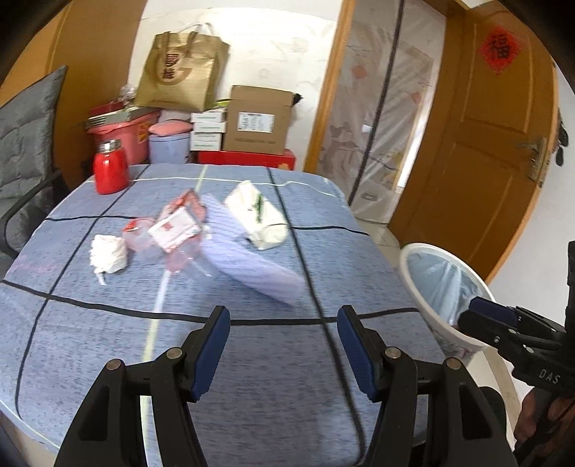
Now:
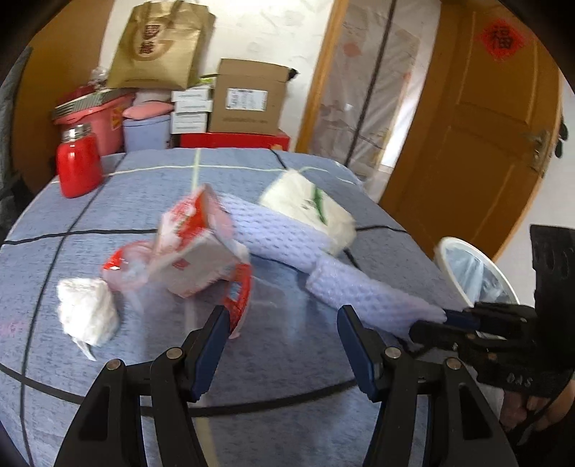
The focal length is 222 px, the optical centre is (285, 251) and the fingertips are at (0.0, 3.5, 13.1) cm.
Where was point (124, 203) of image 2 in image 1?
[143, 201]
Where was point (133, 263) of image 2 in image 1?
[142, 230]
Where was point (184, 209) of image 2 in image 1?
[176, 202]
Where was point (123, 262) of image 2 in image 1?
[135, 228]
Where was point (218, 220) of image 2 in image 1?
[196, 212]
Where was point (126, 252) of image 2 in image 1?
[139, 222]
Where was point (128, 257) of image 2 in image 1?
[139, 226]
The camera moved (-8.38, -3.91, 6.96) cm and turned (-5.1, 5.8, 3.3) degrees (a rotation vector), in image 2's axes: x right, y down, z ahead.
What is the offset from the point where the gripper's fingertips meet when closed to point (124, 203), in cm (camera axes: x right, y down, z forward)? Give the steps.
Same point in image 1: (143, 201)
Lens distortion: too large to triangulate
Depth by eye ≈ 21.3 cm
Right of the camera ≈ -19.6 cm
Down from the camera ≈ -5.9 cm
From the fingertips = (right, down, depth) − fingertips = (-19.6, -5.9, 21.3) − (0.0, 3.5, 13.1) = (-19.6, -9.4, 8.2) cm
Between the fingers? no
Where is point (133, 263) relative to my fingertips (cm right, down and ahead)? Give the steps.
Same point in image 1: (142, 230)
Lens distortion: too large to triangulate
Depth by eye ≈ 11.5 cm
Right of the camera ≈ -9.5 cm
Down from the camera ≈ 0.8 cm
From the fingertips = (right, down, depth) − fingertips = (-9.5, 0.8, 11.5) − (0.0, 3.5, 13.1) = (-9.5, -2.7, -1.6) cm
Between the fingers? no
